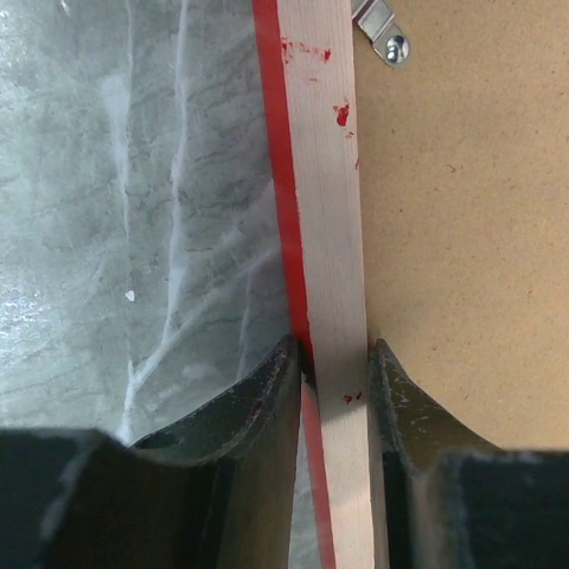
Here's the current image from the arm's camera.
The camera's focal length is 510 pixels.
Determine whether the metal clip at (x=387, y=38) is positioned to the right of the gripper in the frame. Write 1 for yes and 0 for no. 1
Looking down the gripper's axis, how far ahead of the tips is the metal clip at (x=387, y=38)? Roughly 3.7 cm.
